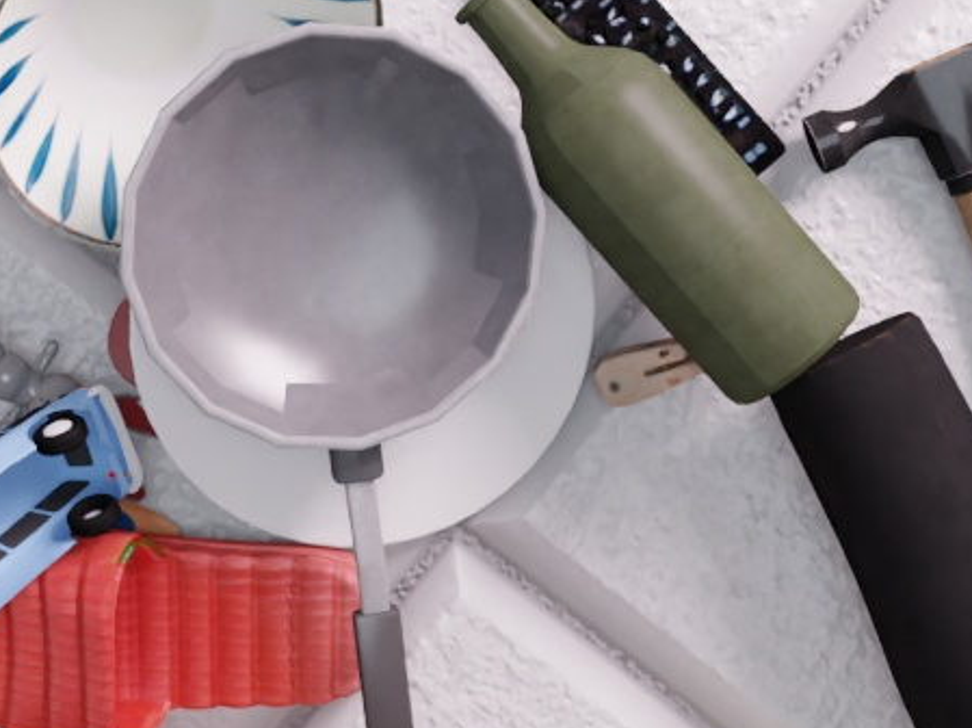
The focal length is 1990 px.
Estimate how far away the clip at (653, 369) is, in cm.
89.7
